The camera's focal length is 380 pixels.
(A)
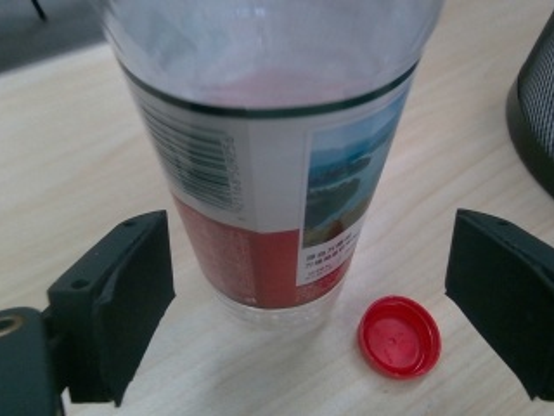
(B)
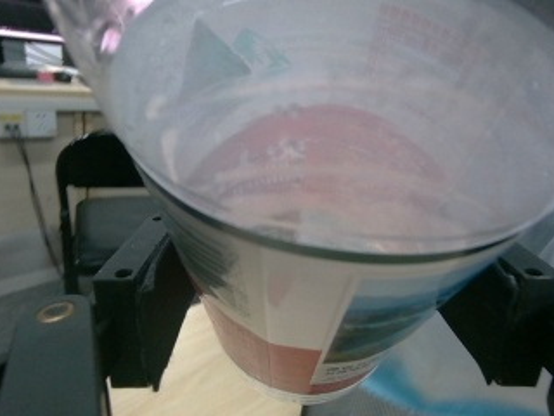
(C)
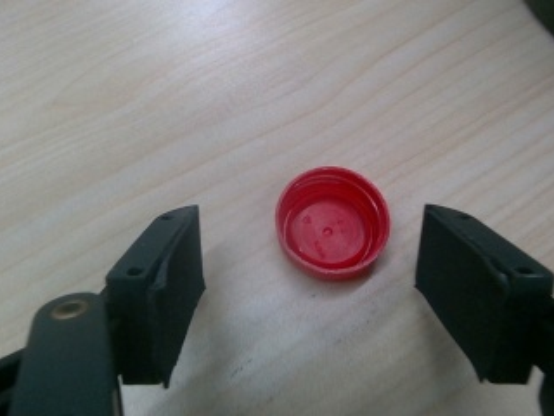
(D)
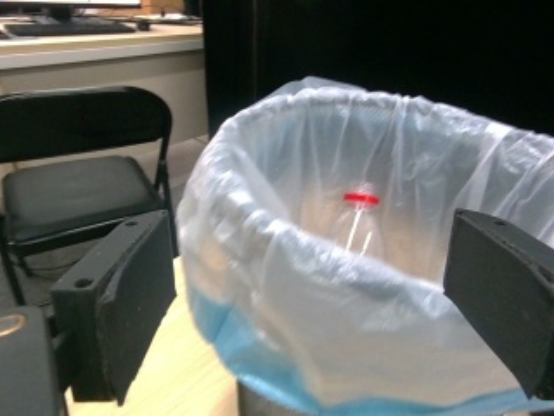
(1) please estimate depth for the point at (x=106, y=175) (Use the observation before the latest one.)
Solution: 130 millimetres
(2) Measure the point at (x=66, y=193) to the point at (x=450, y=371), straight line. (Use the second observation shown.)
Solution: 984 millimetres
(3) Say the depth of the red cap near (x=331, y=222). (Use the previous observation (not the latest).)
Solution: 118 millimetres
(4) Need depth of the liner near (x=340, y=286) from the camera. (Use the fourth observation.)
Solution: 130 millimetres
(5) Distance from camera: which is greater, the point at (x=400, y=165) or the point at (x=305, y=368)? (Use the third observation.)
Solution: the point at (x=400, y=165)
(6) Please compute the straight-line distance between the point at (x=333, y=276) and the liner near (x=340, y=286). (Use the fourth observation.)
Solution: 4 millimetres
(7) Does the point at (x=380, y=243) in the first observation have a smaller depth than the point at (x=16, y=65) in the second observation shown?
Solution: yes
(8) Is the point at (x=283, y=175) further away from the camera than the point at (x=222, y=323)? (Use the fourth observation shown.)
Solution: yes
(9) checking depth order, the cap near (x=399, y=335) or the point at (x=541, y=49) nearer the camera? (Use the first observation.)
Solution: the cap near (x=399, y=335)
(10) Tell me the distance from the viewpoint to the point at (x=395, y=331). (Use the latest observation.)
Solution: 125 millimetres
